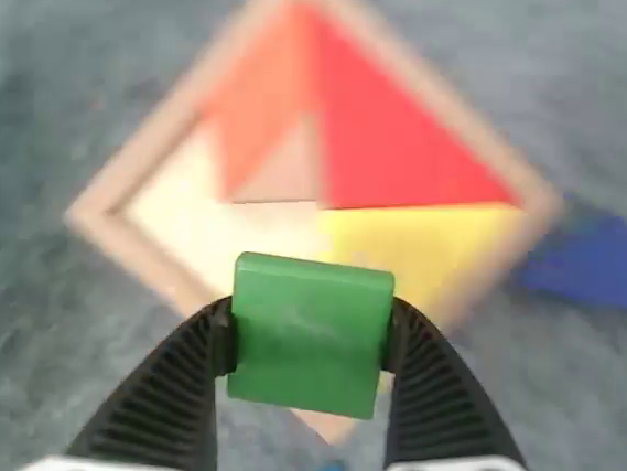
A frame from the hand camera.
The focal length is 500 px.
- If I'm looking through this camera, how far away is the square wooden tray at (101, 215), in mm? No need to be exact. Format: JSON
- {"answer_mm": 167}
- What depth does the camera see the green square block at (311, 355) at, in mm? No need to be exact. Format: JSON
- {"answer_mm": 117}
- How far back from the lens is the point at (106, 94), in mm? No need to be exact. Format: JSON
- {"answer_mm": 172}
- What's the range from the camera to the point at (464, 271), in mm? No need to be exact. Format: JSON
- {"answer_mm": 177}
- How far is the point at (89, 71) from where the picture was taken, in mm? No need to be exact. Format: JSON
- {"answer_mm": 171}
- Could you estimate how far the point at (541, 185) is from the camera, in mm? No need to be exact. Format: JSON
- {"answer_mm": 176}
